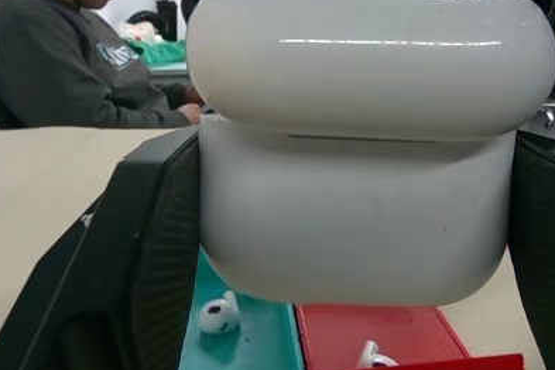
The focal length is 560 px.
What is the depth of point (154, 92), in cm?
107.3
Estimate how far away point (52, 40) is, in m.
0.908
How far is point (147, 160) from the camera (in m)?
0.082
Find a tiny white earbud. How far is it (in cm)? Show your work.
Location: (218, 318)
Edge pixels: (201, 312), (239, 312)
Size in pixels = 239 - 201 = 38 px
Physical size ≈ 1.9 cm
Depth = focal length × physical size / size in pixels = 560 × 1.9 / 38 = 28.0 cm
